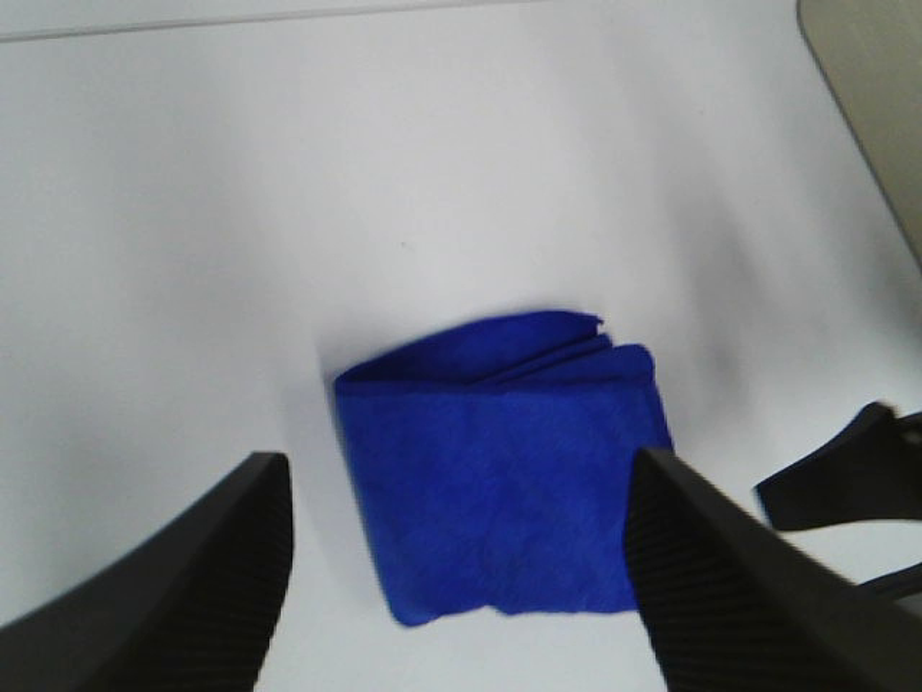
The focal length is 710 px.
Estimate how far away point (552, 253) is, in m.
0.401
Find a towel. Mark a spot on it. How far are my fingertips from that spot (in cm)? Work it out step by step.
Where the fingertips would meet: at (457, 501), depth ~ 12.1 cm
Towel: at (506, 463), depth ~ 33.4 cm
Ahead = object depth - fingertip depth = 33.4 - 12.1 = 21.3 cm
Right of the fingertips ~ 2.3 cm
Down from the fingertips ~ 3.8 cm
Total distance = sqrt(ahead**2 + right**2 + down**2) = sqrt(21.3**2 + 2.3**2 + 3.8**2) = 21.8 cm
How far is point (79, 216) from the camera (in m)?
0.308
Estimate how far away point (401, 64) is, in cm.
38.4
